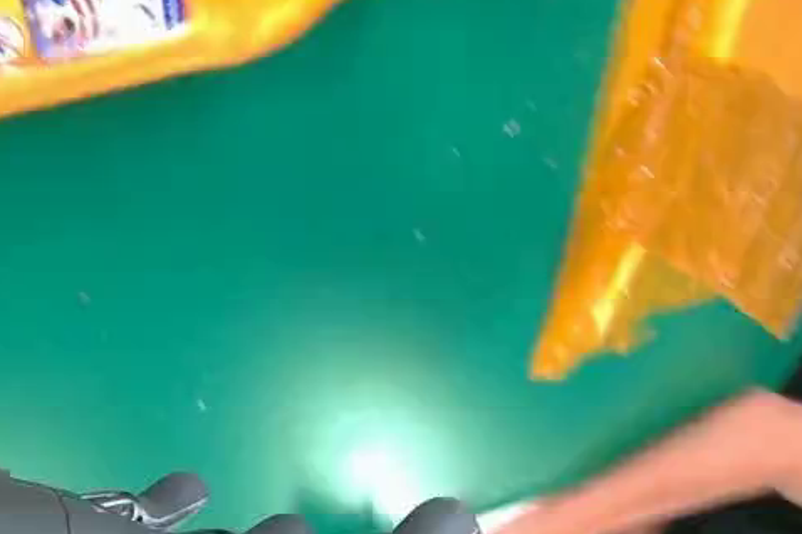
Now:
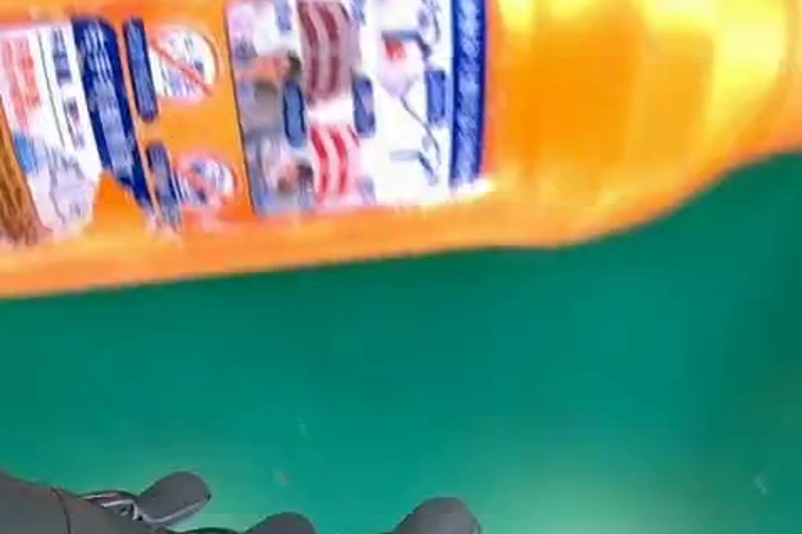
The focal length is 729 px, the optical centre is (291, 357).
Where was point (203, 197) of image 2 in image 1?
[1, 49]
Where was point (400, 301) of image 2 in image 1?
[145, 133]
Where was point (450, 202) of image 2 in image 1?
[169, 38]
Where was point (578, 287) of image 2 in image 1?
[268, 105]
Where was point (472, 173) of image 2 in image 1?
[179, 17]
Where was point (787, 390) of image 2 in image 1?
[418, 162]
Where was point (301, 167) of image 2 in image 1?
[66, 21]
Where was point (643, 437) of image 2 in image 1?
[336, 214]
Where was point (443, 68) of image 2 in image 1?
out of view
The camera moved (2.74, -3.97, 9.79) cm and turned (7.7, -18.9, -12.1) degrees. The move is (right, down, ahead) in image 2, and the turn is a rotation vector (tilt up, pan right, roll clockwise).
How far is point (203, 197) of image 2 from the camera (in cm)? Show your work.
Match in image 1: (1, 49)
Lens distortion: small
With the camera's turn undone = (1, 49) rotated by (-7.7, 18.9, 12.1) degrees = (314, 149)
Disparity in x = 314 - 203 = 111 px
Pixels from centre = 314 - 291 = 23 px
Depth = (focal length * move right - pixels from centre * move ahead) / disparity = (729 * 2.74 - 23 * 9.79) / 111 = (1997.46 - 225.17) / 111 = 1772.29 / 111 = 16.0 cm
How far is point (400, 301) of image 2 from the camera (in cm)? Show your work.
Match in image 1: (145, 133)
Lens distortion: small
With the camera's turn undone = (145, 133) rotated by (-7.7, 18.9, 12.1) degrees = (426, 237)
Disparity in y = 237 - 301 = -64 px
Pixels from centre = 237 - 357 = -120 px
Depth = (focal length * move down - pixels from centre * move ahead) / disparity = (729 * (-3.97) - (-120) * 9.79) / (-64) = (-2894.13 - (-1174.8)) / (-64) = -1719.33 / (-64) = 26.9 cm
